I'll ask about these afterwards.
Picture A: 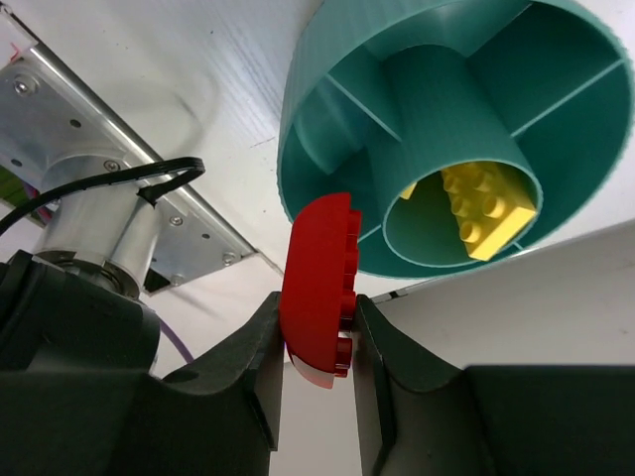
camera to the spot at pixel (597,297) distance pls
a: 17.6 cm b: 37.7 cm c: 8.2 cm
b
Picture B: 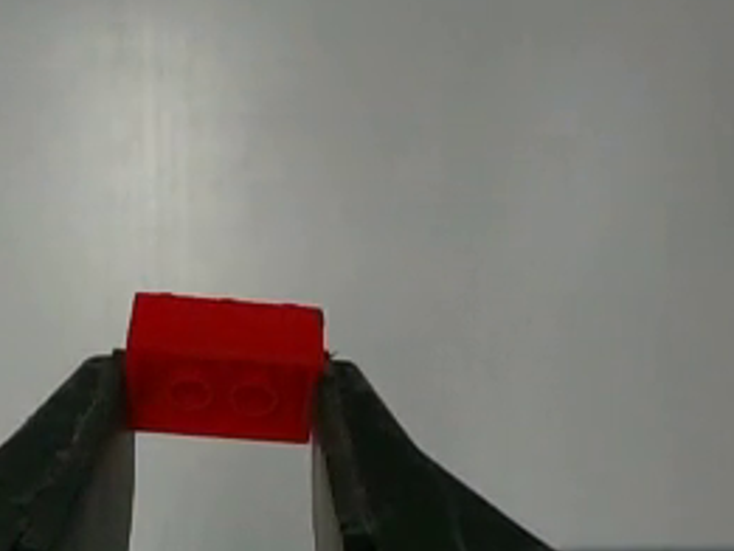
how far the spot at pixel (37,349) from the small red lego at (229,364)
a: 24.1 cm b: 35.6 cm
a
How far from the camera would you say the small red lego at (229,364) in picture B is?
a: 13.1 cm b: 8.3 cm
a
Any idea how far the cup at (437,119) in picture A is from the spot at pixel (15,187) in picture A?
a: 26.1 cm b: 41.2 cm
a
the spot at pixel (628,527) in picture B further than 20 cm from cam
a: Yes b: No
a
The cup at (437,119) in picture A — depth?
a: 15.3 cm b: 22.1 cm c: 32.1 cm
a
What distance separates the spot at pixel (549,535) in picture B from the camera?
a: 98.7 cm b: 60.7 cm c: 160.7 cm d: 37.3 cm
d
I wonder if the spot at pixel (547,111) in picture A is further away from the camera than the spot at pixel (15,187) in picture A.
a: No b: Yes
a
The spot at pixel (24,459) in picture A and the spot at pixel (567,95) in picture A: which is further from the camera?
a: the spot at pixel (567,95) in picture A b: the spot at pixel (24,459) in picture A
a
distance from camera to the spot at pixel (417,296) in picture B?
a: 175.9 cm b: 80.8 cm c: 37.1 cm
c
